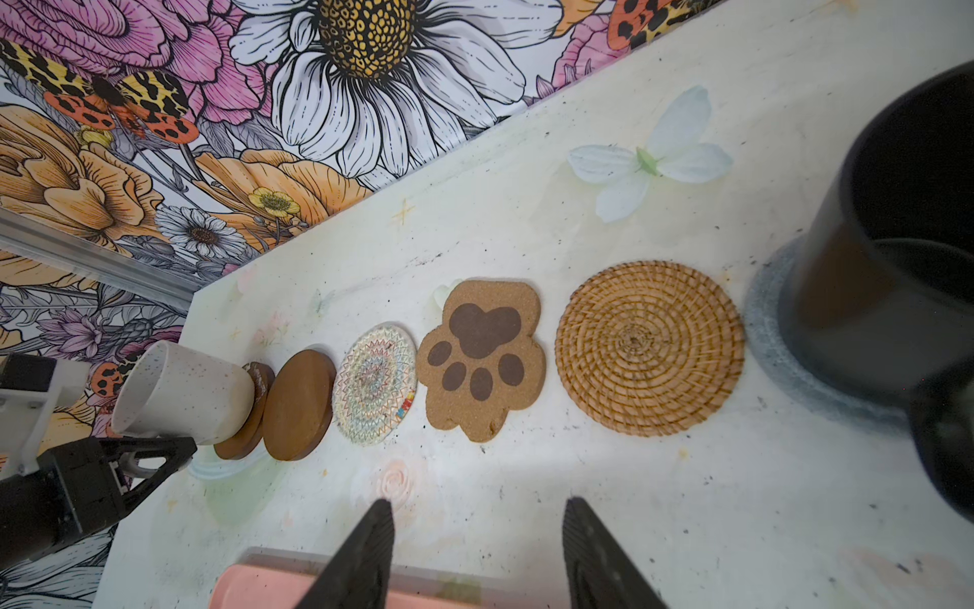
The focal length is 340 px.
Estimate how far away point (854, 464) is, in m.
0.156
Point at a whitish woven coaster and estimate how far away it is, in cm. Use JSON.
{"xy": [373, 394], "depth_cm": 31.5}
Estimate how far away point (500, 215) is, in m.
0.316
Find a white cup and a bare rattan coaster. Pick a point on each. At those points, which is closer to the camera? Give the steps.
White cup: at (187, 394), depth ≈ 33.8 cm
Bare rattan coaster: at (651, 333), depth ≈ 21.3 cm
Depths: 21.3 < 33.8
Answer: bare rattan coaster
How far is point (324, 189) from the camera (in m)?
0.472
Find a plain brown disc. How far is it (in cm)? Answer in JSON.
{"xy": [299, 400], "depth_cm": 36.0}
